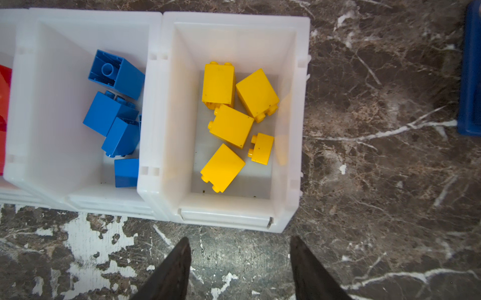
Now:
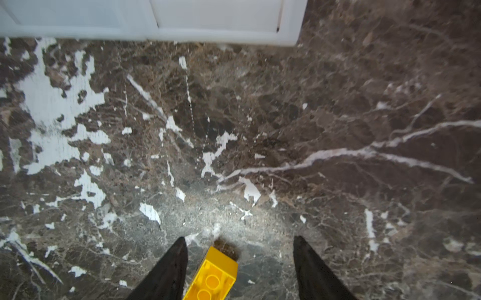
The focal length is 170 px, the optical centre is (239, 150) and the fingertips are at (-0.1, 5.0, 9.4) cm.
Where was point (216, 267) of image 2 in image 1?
out of view
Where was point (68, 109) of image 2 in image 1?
[103, 248]
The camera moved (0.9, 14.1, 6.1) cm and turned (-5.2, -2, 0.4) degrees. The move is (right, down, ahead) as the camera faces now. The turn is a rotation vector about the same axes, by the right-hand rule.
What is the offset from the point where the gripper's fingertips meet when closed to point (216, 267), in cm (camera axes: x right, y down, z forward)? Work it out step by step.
Same point in image 1: out of view, so can't triangulate
Depth by eye ~ 14.9 cm
Right of the camera ~ -2.0 cm
Down from the camera ~ 9.7 cm
Offset = (right, down, depth) - fingertips = (-2.0, 9.7, 14.9) - (-0.1, 5.0, 9.4) = (-1.9, 4.7, 5.5) cm
Is that point where the fingertips would close? no
